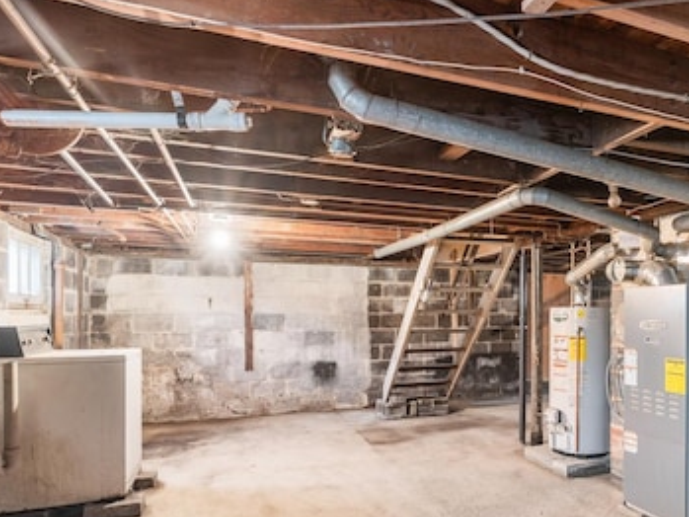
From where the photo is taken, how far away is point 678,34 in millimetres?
1287

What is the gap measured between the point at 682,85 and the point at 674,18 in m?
0.60

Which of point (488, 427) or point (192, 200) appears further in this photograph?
point (488, 427)

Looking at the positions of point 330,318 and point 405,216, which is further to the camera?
point 330,318

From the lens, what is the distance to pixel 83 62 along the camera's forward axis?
1839mm

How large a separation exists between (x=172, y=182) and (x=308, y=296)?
11.4 feet

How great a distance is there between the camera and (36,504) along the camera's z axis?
3.28 meters

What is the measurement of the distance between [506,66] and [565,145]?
0.84 m

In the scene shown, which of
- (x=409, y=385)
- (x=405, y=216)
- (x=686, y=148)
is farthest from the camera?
(x=409, y=385)

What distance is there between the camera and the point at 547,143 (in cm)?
217

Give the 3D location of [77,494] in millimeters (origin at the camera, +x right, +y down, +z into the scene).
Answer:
(-1521, 1413, 3323)

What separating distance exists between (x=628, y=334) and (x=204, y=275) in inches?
193

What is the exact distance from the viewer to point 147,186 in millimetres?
3320

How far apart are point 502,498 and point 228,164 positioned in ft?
8.77

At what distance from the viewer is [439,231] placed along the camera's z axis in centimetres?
416

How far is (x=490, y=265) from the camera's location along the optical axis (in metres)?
6.49

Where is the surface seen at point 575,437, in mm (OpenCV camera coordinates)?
(1849, 1427, 3768)

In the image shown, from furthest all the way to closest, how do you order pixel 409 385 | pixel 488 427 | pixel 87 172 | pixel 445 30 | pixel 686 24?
pixel 409 385 → pixel 488 427 → pixel 87 172 → pixel 445 30 → pixel 686 24

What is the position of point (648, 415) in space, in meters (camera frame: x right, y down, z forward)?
(1.83, 0.94, 2.77)

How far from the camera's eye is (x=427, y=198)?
12.1 ft

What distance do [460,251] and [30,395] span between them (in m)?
3.87

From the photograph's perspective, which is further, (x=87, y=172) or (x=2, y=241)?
(x=2, y=241)

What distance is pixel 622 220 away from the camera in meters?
3.11
